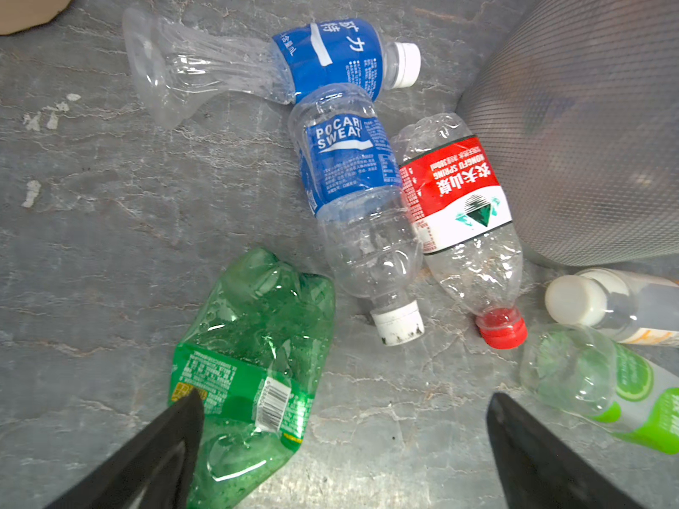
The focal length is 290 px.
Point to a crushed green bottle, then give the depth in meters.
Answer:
(259, 353), 0.172 meters

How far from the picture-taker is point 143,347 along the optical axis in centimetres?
17.8

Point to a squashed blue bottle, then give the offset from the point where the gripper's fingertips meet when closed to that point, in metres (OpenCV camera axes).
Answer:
(321, 57), offset (-0.011, -0.173, 0.094)

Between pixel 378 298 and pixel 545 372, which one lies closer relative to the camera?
pixel 378 298

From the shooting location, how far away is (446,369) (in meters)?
0.23

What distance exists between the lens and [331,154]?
17.9cm

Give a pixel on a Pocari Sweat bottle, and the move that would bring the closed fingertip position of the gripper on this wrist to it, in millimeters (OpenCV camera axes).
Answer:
(348, 163), offset (7, -102, 80)

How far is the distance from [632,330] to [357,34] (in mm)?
293

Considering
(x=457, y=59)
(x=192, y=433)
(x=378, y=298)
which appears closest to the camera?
(x=192, y=433)

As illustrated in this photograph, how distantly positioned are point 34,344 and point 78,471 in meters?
0.07

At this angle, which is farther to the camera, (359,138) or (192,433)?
(359,138)

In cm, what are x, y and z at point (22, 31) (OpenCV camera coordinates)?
(-22.1, -14.5, 19.5)

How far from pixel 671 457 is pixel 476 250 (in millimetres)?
290

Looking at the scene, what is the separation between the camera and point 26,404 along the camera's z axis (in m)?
0.16

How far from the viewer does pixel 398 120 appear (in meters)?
0.27

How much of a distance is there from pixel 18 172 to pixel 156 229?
0.09 metres

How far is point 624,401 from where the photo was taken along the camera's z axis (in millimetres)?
199

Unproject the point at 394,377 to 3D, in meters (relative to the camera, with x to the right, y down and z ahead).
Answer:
(0.041, 0.086, 0.216)

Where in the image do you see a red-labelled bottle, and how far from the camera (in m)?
(454, 190), 0.204 m

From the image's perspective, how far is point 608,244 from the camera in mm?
212

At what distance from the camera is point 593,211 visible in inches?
7.77
